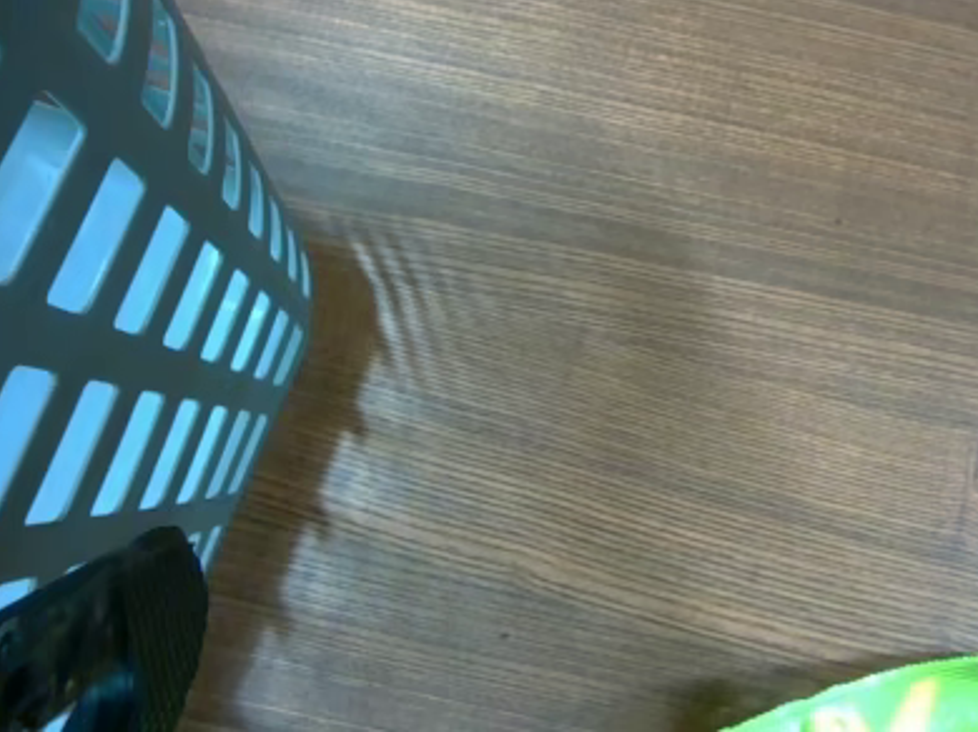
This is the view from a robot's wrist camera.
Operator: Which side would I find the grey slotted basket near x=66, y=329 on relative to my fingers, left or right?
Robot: left
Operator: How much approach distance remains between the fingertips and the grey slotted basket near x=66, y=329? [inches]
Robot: 2.1 in
